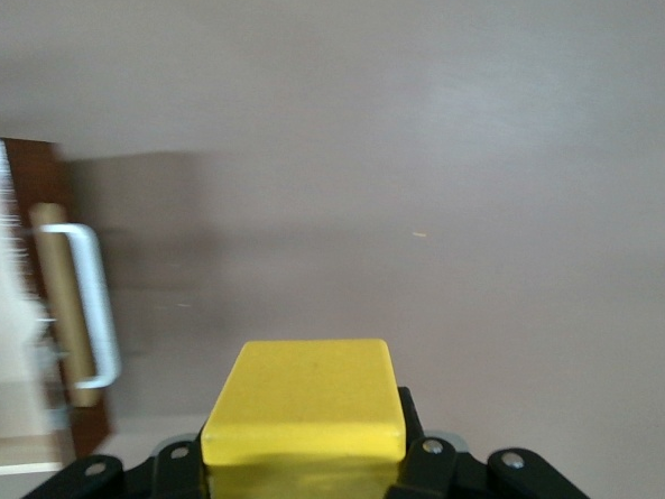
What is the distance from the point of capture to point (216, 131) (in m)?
0.517

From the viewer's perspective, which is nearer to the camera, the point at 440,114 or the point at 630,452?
the point at 440,114

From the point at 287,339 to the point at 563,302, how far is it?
340 millimetres

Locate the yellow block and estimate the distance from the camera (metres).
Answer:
(307, 403), 0.116 metres

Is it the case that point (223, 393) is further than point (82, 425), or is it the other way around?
point (82, 425)

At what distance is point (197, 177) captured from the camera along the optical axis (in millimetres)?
529

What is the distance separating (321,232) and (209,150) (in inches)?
6.52

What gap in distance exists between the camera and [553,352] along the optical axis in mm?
521

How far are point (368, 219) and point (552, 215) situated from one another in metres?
0.212

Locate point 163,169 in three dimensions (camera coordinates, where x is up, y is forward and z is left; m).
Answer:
(0.097, 0.532, 0.206)

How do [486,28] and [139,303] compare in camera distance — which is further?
[139,303]

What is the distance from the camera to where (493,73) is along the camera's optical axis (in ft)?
1.539

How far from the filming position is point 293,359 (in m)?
0.139

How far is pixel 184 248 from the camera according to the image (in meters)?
0.549

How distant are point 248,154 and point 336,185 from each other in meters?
0.112

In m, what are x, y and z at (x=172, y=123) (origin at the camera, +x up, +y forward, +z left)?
(0.150, 0.520, 0.191)

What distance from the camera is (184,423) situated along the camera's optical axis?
59.7cm

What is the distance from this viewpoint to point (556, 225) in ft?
1.614
